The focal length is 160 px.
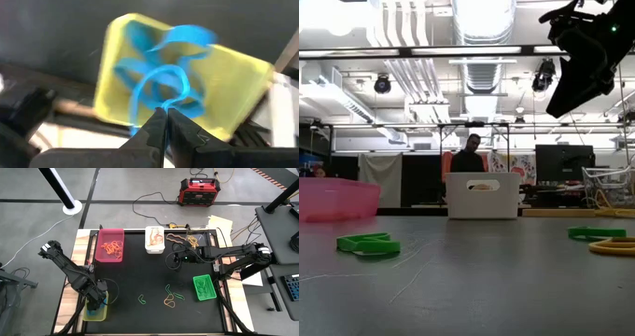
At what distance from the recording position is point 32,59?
0.23 metres

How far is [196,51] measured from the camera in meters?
0.21

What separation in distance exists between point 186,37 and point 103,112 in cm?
13.5

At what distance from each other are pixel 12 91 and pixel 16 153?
0.297 feet

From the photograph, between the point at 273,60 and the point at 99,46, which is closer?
the point at 99,46

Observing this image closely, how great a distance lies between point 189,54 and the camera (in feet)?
0.71

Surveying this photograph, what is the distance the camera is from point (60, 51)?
0.23 meters

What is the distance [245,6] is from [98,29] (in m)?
0.20

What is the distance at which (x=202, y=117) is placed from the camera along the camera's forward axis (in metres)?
0.25

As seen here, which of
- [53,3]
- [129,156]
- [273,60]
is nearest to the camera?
[129,156]

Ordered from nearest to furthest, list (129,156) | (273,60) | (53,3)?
(129,156)
(53,3)
(273,60)

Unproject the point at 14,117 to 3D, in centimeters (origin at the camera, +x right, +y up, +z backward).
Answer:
(-15.6, -3.8, -18.4)

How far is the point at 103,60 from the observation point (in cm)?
23.7

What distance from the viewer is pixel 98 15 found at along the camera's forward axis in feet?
0.69

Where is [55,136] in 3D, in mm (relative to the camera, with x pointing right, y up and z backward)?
(-160, -89, -271)

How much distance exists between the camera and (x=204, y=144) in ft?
0.19

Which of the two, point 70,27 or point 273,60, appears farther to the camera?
point 273,60

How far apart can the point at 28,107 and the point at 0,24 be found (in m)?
0.11

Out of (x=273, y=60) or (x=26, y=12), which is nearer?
(x=26, y=12)

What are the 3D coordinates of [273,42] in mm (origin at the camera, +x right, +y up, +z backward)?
(190, 63, -240)

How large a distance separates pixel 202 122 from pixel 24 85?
0.862 ft

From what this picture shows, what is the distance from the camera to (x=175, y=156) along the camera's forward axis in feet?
0.26

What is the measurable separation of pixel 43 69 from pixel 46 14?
0.263 ft
